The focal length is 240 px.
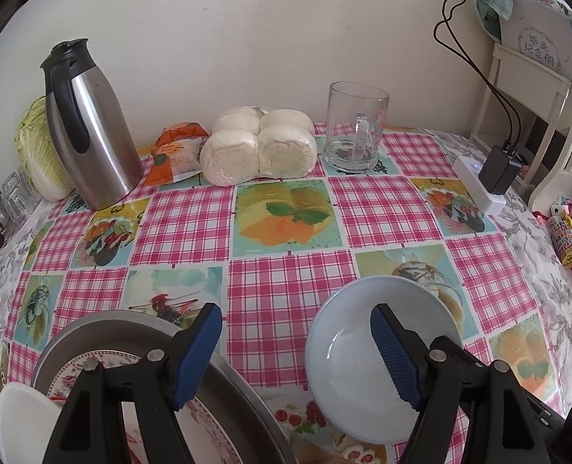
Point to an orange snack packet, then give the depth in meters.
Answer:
[176, 153], 0.309 meters

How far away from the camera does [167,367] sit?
6.6 cm

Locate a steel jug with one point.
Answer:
(89, 130)

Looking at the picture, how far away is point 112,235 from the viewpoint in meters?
0.269

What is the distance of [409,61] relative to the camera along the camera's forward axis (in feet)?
1.192

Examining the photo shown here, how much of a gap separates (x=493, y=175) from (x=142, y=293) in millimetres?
475

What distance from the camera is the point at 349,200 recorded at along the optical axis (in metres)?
0.288

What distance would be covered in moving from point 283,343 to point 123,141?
35.7 cm

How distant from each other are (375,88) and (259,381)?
1.226ft

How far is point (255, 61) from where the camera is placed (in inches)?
14.37

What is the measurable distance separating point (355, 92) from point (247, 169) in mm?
191

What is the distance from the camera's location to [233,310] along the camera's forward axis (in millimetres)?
205

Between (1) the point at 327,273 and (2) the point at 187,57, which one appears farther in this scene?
(2) the point at 187,57

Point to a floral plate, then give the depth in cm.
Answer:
[216,438], 10.1 cm

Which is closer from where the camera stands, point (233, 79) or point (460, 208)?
point (460, 208)

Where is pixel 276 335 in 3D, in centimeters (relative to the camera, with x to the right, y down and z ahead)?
(-0.9, 8.6, 19.0)

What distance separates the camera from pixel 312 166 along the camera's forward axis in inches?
12.12

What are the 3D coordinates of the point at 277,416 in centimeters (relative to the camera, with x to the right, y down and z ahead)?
(-0.8, 13.9, 14.4)

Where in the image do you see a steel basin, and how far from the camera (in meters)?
(109,327), 0.131 meters

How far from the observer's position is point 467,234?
0.250m

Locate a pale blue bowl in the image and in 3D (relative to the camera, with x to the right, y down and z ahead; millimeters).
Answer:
(358, 371), at (52, 100, 148)

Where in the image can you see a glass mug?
(354,130)

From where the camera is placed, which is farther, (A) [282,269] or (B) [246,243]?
(B) [246,243]
